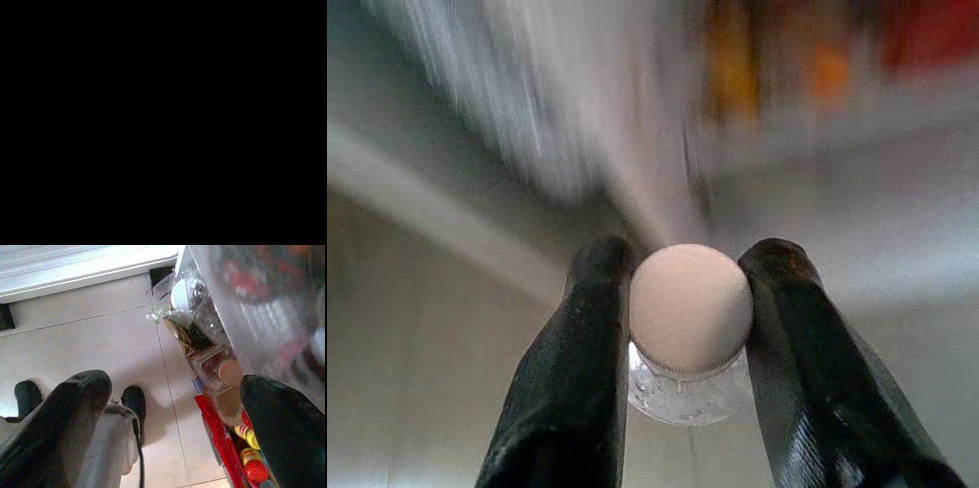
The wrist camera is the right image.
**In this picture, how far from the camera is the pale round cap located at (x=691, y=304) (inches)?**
Estimated at 3.4in.

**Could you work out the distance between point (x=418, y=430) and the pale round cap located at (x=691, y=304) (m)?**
Around 0.929m, point to point.

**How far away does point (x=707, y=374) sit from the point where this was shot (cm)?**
Depth: 8.4cm.

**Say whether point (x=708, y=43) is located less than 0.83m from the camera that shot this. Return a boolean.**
true

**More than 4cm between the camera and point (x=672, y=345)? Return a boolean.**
true

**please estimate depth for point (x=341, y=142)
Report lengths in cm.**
I'd estimate 24.6cm.

